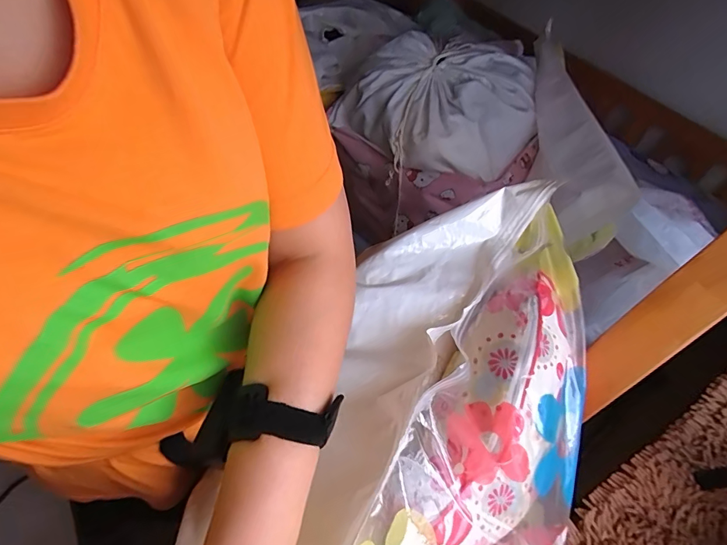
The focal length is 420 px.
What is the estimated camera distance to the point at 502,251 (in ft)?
1.84

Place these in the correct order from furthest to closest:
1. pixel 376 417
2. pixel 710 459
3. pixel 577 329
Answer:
1. pixel 710 459
2. pixel 577 329
3. pixel 376 417

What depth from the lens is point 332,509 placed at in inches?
14.45

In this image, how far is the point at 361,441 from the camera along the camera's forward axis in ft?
1.35

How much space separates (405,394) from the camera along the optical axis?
419 mm

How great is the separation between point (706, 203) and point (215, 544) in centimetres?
159.1

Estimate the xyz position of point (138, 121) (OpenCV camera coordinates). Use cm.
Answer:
(-9.6, -6.4, 17.9)

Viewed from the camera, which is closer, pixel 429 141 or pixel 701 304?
pixel 701 304

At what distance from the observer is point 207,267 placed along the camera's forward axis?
224mm

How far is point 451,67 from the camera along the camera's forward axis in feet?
3.07

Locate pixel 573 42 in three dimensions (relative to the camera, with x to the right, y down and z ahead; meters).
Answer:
(0.718, -0.787, 1.431)

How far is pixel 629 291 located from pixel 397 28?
3.474ft

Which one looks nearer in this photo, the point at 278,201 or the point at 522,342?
the point at 278,201

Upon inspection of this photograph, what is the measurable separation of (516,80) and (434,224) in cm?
56.0

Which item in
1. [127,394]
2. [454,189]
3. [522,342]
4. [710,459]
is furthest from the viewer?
[454,189]

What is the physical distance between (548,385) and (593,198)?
0.38 m

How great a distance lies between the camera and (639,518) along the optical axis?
25.51 inches

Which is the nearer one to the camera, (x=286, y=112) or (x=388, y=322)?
(x=286, y=112)

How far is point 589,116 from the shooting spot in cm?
77.7

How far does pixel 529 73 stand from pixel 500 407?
791 millimetres

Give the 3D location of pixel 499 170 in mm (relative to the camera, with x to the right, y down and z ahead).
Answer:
(294, -220, 906)

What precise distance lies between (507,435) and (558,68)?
2.705ft

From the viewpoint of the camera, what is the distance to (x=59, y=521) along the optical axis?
0.55 meters
